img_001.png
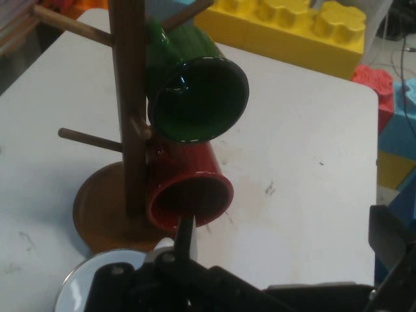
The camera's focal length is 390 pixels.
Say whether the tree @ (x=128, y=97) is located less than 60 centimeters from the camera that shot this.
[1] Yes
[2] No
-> 1
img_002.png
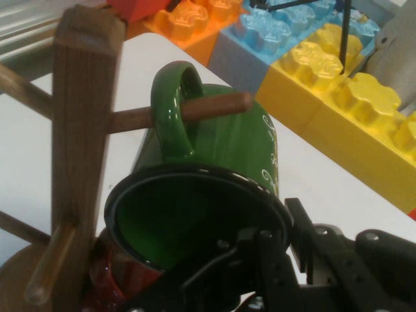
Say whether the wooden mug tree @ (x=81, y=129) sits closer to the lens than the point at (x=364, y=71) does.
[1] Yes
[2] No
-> 1
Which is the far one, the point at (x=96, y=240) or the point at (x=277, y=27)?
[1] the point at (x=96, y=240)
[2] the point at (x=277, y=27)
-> 2
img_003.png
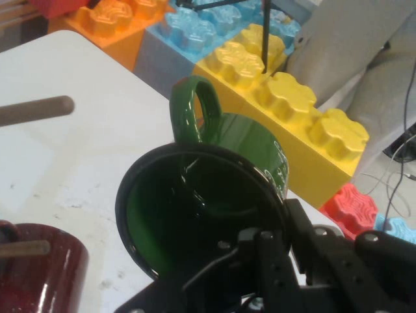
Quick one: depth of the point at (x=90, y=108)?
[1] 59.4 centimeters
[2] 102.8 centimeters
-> 1
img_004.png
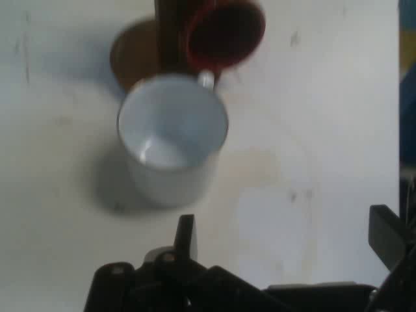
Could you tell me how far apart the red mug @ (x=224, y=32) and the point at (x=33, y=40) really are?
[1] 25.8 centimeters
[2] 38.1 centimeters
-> 1
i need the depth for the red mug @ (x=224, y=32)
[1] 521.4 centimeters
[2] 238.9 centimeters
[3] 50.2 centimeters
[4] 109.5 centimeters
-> 3
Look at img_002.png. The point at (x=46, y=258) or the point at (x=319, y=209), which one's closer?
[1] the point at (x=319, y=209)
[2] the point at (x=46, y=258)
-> 2
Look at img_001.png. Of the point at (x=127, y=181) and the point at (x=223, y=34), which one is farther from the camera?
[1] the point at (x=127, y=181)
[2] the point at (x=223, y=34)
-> 2
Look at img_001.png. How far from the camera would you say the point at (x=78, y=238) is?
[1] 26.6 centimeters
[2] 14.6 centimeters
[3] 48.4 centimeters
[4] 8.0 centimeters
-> 3
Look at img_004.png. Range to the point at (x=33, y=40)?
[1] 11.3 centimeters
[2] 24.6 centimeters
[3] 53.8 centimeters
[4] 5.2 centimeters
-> 3
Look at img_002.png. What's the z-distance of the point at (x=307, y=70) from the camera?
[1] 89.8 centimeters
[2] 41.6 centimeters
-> 1
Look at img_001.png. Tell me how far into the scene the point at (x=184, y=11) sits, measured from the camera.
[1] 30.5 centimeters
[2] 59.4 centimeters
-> 1
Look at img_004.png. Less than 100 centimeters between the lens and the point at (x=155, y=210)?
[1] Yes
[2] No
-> 1
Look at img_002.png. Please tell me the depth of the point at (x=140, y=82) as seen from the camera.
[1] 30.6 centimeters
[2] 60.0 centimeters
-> 2
